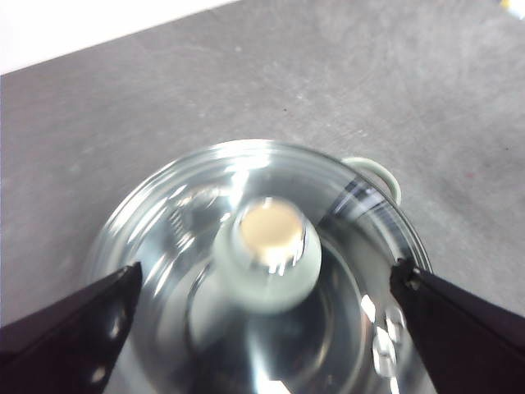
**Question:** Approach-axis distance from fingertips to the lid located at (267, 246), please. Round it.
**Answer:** About 3 in, forward only.

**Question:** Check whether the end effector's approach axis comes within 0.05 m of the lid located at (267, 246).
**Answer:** yes

